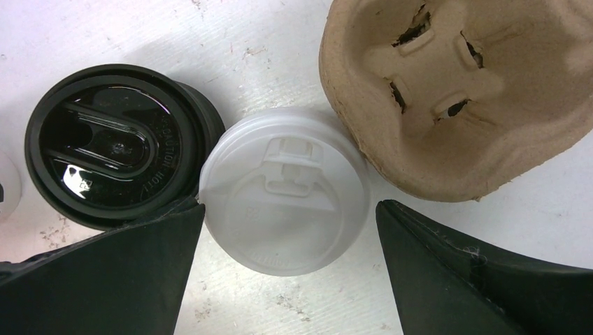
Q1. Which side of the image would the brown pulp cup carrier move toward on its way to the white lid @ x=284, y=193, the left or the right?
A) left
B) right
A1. A)

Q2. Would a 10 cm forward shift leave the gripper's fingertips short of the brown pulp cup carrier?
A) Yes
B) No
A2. B)

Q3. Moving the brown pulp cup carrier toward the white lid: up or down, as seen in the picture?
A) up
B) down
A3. B)

